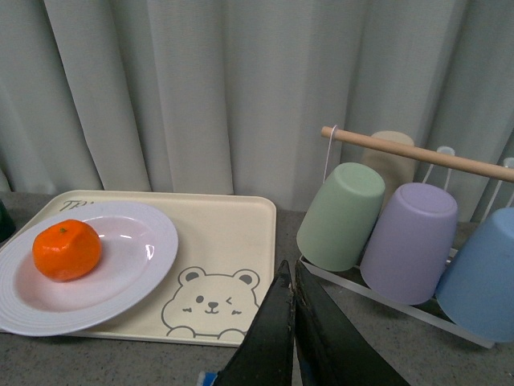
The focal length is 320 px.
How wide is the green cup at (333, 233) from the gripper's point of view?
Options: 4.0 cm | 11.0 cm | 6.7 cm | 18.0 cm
6.7 cm

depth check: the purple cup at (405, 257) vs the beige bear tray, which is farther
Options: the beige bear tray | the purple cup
the beige bear tray

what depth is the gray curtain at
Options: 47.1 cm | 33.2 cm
47.1 cm

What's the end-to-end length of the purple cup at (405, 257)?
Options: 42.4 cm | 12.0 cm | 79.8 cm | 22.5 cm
12.0 cm

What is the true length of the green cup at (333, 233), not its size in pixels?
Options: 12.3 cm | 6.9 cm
12.3 cm

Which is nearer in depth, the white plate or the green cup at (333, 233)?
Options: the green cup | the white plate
the green cup

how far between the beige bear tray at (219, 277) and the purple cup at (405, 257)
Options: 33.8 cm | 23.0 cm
23.0 cm

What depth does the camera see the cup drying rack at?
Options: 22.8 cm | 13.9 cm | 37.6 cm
37.6 cm

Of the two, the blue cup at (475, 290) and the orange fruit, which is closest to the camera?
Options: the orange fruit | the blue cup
the blue cup

